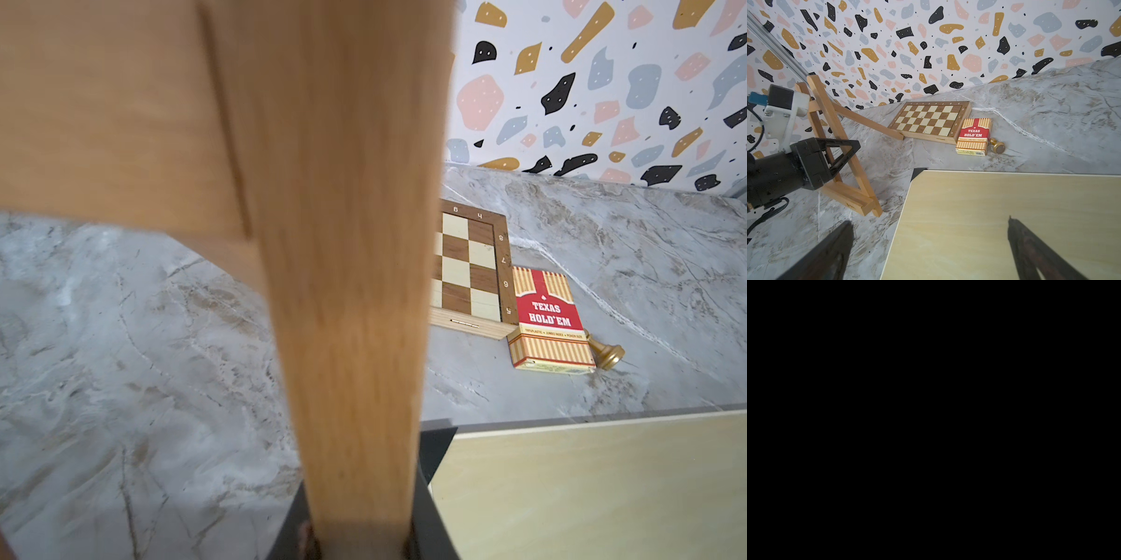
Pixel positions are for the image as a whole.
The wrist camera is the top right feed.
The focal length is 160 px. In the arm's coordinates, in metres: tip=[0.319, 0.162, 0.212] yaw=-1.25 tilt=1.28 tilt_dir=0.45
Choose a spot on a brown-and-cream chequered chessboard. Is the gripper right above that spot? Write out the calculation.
Brown-and-cream chequered chessboard: pixel (928, 121)
Going straight down, the gripper lands at: (986, 275)
Offset right in the picture: about -0.078 m
Offset up in the picture: about 0.314 m
Picture right, in the arm's axes = (cos(yaw), sin(yaw)) = (cos(-1.25), sin(-1.25)) = (0.315, -0.949)
Picture up, in the arm's axes = (-sin(yaw), cos(yaw)) = (0.949, 0.315)
Move = offset right * picture right + offset up * picture up = -0.078 * (0.315, -0.949) + 0.314 * (0.949, 0.315) = (0.273, 0.173) m
New position = tip + move = (0.319, 0.162) + (0.273, 0.173) = (0.592, 0.335) m
Distance to move = sqrt(0.273^2 + 0.173^2) = 0.323 m
Lined up (within 0.02 m)? 0.323 >= 0.02, so no
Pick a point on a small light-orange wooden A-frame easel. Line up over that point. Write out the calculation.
Small light-orange wooden A-frame easel: pixel (860, 179)
Going straight down, the gripper lands at: (986, 275)
Offset right in the picture: about -0.193 m
Offset up in the picture: about 0.134 m
Picture right, in the arm's axes = (cos(yaw), sin(yaw)) = (cos(-1.25), sin(-1.25)) = (0.315, -0.949)
Picture up, in the arm's axes = (-sin(yaw), cos(yaw)) = (0.949, 0.315)
Move = offset right * picture right + offset up * picture up = -0.193 * (0.315, -0.949) + 0.134 * (0.949, 0.315) = (0.066, 0.225) m
New position = tip + move = (0.319, 0.162) + (0.066, 0.225) = (0.385, 0.387) m
Distance to move = sqrt(0.066^2 + 0.225^2) = 0.234 m
Lined up already (within 0.02 m)? 0.234 >= 0.02, so no
